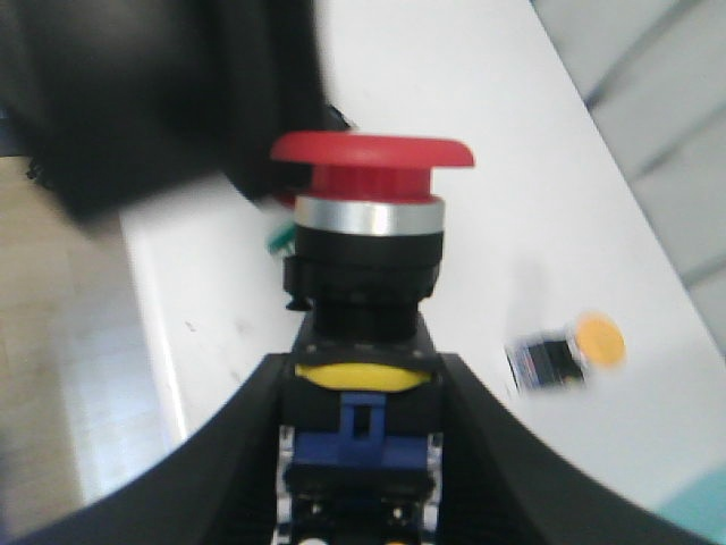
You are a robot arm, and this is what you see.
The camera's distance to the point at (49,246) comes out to one thousand fifty-one millimetres.
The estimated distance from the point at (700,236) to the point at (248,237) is four hundred twenty-six millimetres.
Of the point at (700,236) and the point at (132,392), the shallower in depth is the point at (700,236).
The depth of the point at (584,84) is six hundred twenty millimetres.
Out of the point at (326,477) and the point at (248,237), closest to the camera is the point at (326,477).
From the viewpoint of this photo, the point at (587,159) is five hundred eighty-five millimetres away.
